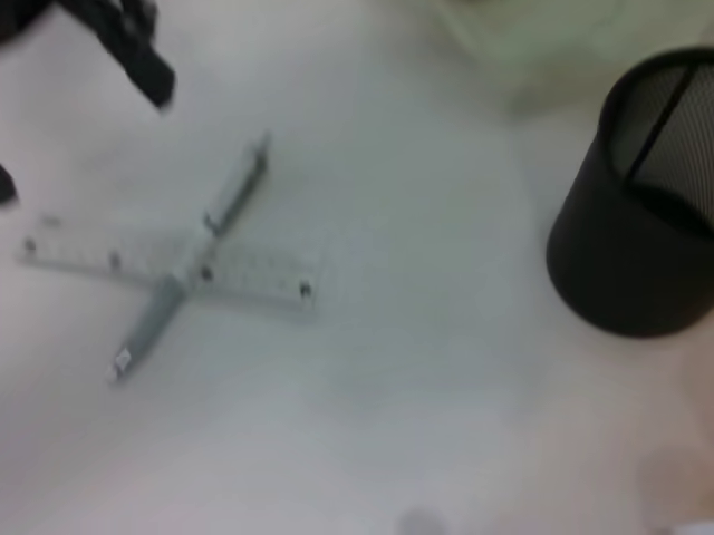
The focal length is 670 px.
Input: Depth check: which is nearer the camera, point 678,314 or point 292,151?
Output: point 678,314
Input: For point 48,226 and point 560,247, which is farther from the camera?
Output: point 48,226
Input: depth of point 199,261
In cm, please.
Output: roughly 32.7 centimeters
